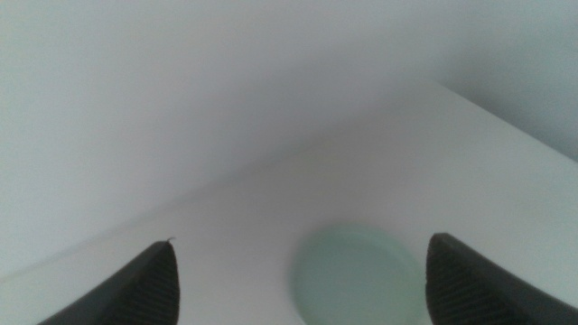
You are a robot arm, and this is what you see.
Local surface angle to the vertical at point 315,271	89 degrees
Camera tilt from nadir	47 degrees
